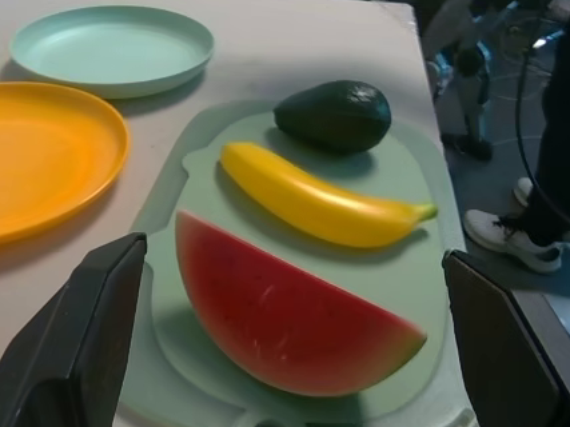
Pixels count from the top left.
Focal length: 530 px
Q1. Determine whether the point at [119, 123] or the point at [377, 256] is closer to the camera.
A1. the point at [377, 256]

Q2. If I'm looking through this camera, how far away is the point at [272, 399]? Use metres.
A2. 0.258m

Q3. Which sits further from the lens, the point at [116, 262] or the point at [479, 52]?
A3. the point at [479, 52]

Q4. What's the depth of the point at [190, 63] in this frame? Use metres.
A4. 0.536m

